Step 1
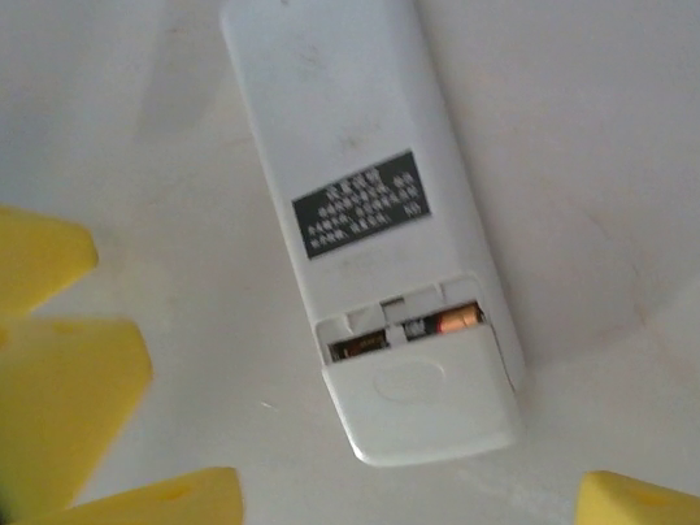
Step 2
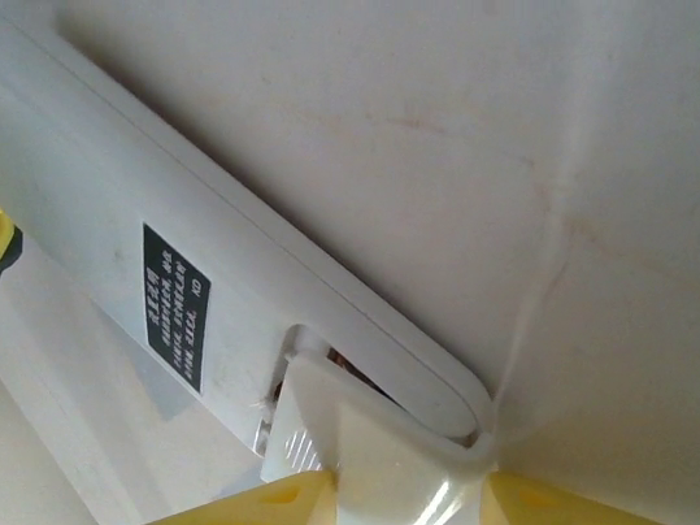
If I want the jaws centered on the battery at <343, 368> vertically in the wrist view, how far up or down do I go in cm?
Nudge it 2.8 centimetres up.
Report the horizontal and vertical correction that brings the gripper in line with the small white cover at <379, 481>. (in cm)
About 0.5 centimetres left and 0.9 centimetres up.
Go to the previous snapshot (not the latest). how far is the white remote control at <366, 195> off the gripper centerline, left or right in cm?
Should be 1.1 centimetres left.
